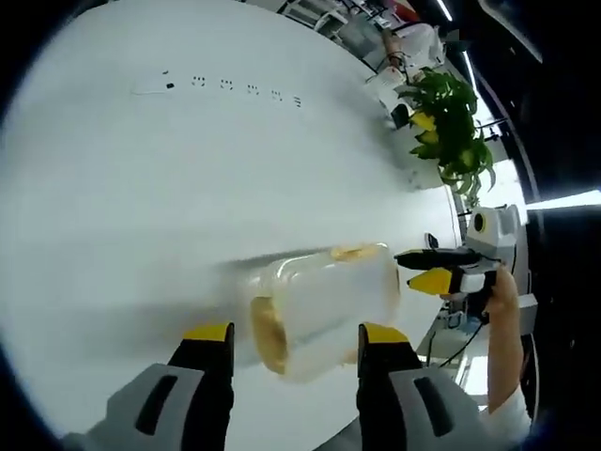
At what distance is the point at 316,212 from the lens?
0.266 metres

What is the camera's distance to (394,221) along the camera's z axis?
0.405m

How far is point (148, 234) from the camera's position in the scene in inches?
5.63

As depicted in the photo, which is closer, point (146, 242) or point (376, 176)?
point (146, 242)

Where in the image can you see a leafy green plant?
[451, 121]

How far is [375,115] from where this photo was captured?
49.5 centimetres

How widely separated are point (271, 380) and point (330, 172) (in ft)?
0.985

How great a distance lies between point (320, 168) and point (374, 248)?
149mm

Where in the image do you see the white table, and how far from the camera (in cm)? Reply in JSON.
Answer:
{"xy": [188, 169], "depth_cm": 17.4}

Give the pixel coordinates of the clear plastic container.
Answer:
(324,302)

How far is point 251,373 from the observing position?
172mm

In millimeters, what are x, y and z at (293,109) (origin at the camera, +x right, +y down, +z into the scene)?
(-3, -203, 281)

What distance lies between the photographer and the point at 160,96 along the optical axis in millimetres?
156

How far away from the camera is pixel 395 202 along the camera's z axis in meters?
0.429

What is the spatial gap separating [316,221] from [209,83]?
0.251 meters

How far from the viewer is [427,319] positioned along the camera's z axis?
0.481 meters

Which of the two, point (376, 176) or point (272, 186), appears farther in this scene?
point (376, 176)

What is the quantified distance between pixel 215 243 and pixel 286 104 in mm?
247

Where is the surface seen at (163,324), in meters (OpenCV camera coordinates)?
(-0.118, 0.082, 0.135)

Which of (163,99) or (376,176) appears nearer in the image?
(163,99)
